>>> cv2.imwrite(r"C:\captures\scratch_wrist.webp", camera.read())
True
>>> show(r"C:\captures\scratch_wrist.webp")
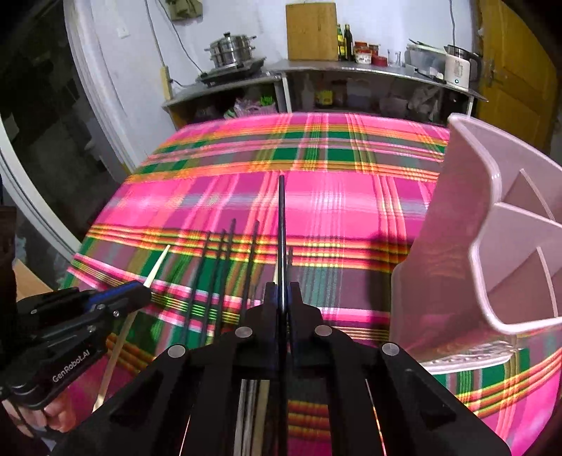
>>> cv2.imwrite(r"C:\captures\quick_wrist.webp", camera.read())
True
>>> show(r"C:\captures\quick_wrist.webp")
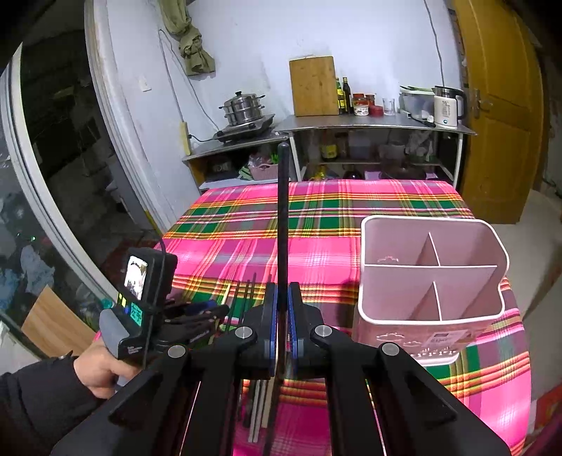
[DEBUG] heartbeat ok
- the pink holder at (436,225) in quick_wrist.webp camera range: 17 centimetres
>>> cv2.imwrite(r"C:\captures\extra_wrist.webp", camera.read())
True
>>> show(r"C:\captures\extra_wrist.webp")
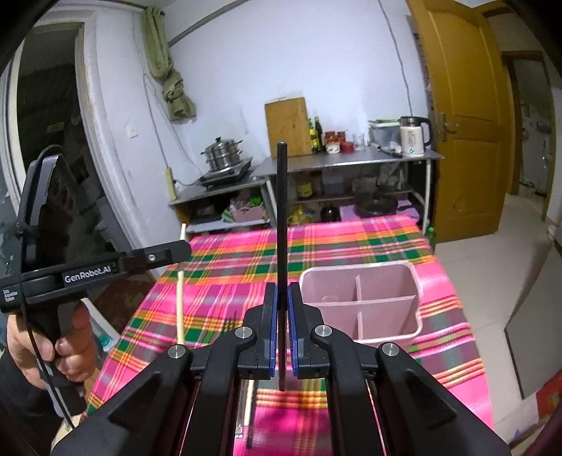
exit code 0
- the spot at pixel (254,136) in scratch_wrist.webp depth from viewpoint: 37 centimetres
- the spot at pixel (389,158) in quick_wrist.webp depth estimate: 128 centimetres
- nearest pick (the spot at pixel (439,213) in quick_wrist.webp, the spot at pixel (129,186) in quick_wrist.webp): The spot at pixel (439,213) in quick_wrist.webp
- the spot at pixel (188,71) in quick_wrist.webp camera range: 117 centimetres
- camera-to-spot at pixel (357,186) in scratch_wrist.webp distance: 24 centimetres
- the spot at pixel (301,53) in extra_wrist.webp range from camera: 116 centimetres
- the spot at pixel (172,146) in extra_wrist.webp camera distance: 143 centimetres
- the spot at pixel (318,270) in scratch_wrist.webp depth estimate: 18 centimetres
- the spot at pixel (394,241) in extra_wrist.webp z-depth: 51 centimetres
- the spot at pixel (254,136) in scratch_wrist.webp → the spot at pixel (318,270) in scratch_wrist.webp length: 29 centimetres
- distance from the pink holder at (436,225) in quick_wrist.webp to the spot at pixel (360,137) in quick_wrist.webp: 135 centimetres
